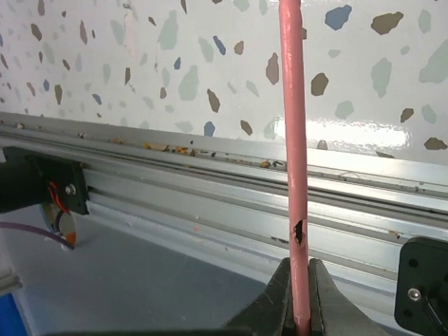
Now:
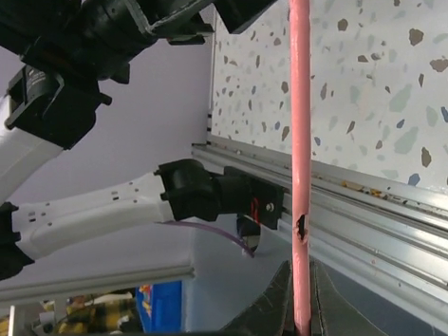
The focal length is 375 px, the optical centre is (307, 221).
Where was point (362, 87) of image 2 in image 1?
[123, 22]
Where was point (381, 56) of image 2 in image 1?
out of view
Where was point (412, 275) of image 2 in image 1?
[236, 236]
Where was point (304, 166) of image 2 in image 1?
moved
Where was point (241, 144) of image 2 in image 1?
[14, 116]
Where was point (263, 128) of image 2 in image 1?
[31, 91]
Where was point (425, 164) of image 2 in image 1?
[215, 109]
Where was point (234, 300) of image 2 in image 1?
[75, 301]
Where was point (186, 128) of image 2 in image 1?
out of view
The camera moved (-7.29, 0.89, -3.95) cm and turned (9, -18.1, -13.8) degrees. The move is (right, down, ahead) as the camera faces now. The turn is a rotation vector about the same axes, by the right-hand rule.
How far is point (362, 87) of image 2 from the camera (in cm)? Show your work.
Same point in image 1: (123, 22)
Lens distortion: small
Without the rotation = (123, 22) rotated by (-9, 18.1, 13.8) degrees = (298, 85)
Parallax in x = 298 - 362 = -64 px
Pixels from centre = 298 - 307 = -9 px
Depth = (focal length × move right - pixels from centre × move ahead) / parallax = (375 × (-7.29) - (-9) × (-3.95)) / (-64) = (-2733.75 - 35.55) / (-64) = -2769.3 / (-64) = 43.3 cm
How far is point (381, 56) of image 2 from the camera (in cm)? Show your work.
Same point in image 1: out of view, so can't triangulate
Depth by eye ≈ 40.1 cm
